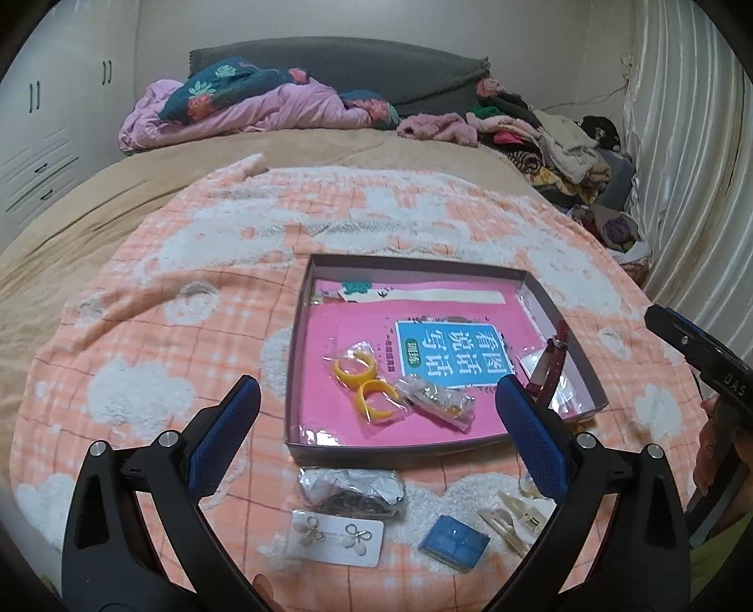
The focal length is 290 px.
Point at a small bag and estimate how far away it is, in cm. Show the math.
Position in the image: (436, 400)
Opposite edges: (428, 413), (442, 386)
Size in pixels = sqrt((442 - 428)^2 + (413 - 386)^2) = 30 px
Physical size: about 2.5 cm
Distance from the camera = focal length * physical size / size in pixels = 290 * 2.5 / 30 = 24.2 cm
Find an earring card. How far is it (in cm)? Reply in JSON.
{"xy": [335, 537], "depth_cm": 14.9}
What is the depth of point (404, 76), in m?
1.51
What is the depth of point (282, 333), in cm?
28.5
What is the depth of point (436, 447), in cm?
18.4
